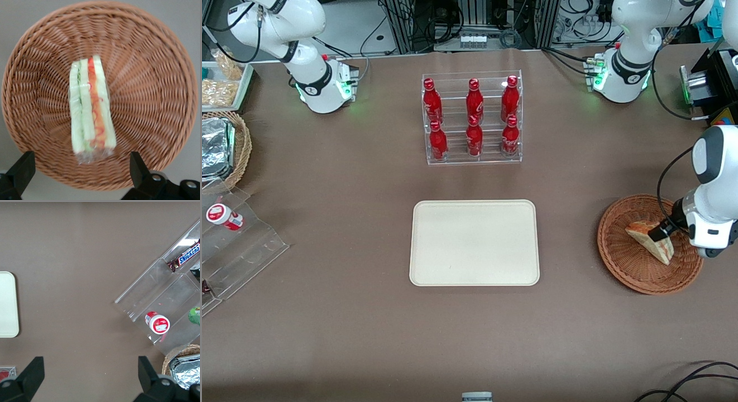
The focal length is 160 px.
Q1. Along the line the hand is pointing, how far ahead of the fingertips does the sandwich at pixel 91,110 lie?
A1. 35 mm

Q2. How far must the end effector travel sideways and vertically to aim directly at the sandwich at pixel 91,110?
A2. Right 7 mm, up 37 mm

